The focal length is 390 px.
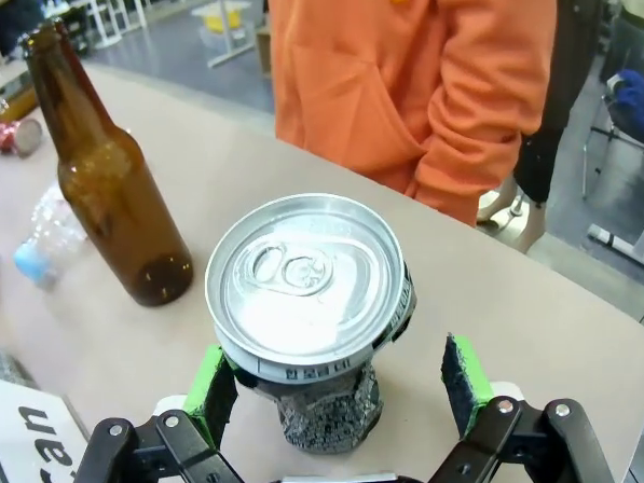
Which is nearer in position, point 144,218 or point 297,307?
point 297,307

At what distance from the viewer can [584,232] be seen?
4.695 ft

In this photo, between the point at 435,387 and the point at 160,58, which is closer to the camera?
the point at 435,387

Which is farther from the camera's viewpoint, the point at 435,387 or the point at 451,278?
the point at 451,278

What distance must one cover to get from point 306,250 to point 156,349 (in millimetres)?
177

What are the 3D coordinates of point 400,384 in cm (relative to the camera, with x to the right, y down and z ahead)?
(4.5, 8.2, 21.0)

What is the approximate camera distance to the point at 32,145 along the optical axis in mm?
450

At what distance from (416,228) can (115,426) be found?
0.250 meters

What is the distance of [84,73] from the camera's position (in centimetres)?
16.1

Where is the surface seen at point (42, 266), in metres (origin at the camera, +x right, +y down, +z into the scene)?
(-0.232, 0.020, 0.265)

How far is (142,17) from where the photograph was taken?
415.1cm

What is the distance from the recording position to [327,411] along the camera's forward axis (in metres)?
0.156

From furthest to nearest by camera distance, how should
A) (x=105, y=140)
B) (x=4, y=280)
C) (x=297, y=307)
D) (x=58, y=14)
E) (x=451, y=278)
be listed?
(x=58, y=14), (x=4, y=280), (x=451, y=278), (x=105, y=140), (x=297, y=307)

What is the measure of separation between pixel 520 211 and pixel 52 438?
5.122ft

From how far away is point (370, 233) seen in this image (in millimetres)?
112

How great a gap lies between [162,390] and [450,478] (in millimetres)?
197

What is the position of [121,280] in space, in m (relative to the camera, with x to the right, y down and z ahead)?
(-0.135, 0.026, 0.238)

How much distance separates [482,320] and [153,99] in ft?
1.662

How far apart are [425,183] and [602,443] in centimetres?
28.2

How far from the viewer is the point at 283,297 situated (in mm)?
104

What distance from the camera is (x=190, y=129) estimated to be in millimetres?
426

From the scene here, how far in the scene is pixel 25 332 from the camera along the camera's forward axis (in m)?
0.248

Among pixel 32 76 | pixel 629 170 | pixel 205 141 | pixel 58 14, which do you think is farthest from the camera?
pixel 58 14
